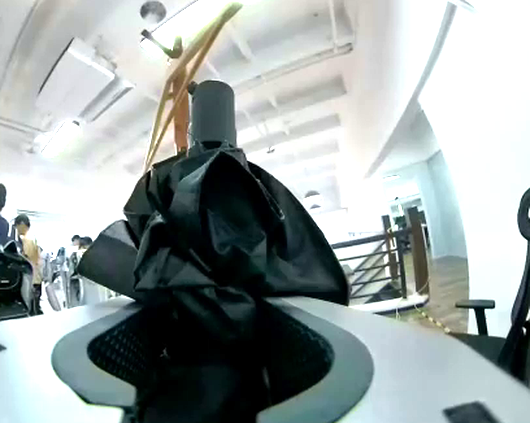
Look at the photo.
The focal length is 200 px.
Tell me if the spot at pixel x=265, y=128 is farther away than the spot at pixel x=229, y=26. Yes.
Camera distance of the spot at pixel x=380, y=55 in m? 1.61m.
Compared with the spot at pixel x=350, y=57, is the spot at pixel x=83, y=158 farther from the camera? Yes.
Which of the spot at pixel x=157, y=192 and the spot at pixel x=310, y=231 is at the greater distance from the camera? The spot at pixel x=310, y=231.
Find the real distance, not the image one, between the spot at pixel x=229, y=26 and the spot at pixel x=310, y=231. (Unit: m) 2.45m.
